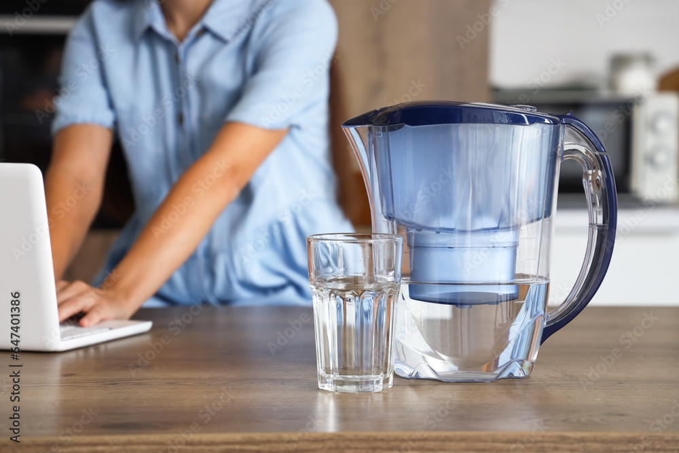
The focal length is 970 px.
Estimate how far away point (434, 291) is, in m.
0.809
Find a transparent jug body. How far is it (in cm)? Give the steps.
Position in the image: (468, 243)
Edge pixels: (464, 125), (474, 379)
Span in pixels = sqrt((474 - 464)**2 + (379 - 125)**2) = 254 px
Real span ~ 21.4 cm
Depth = focal length * real span / span in pixels = 970 * 21.4 / 254 = 81.7 cm
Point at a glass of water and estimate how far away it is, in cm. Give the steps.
Position in the image: (354, 309)
Edge pixels: (353, 233), (354, 392)
Span in pixels = sqrt((354 - 353)**2 + (392 - 233)**2) = 159 px
Real span ~ 13.2 cm
Depth = focal length * real span / span in pixels = 970 * 13.2 / 159 = 80.5 cm
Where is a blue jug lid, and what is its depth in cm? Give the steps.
Position in the image: (450, 115)
Edge pixels: (342, 123), (556, 117)
Span in pixels = sqrt((556 - 342)**2 + (123 - 117)**2) = 214 px
Real span ~ 17.7 cm
Depth = focal length * real span / span in pixels = 970 * 17.7 / 214 = 80.2 cm
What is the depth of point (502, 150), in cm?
80.3
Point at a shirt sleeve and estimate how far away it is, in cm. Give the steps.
Position in the image: (83, 80)
Edge pixels: (81, 122), (88, 9)
Span in pixels = sqrt((88 - 81)**2 + (122 - 9)**2) = 113 px
Real span ~ 18.9 cm
Depth = focal length * real span / span in pixels = 970 * 18.9 / 113 = 162.2 cm
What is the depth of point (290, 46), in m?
1.462
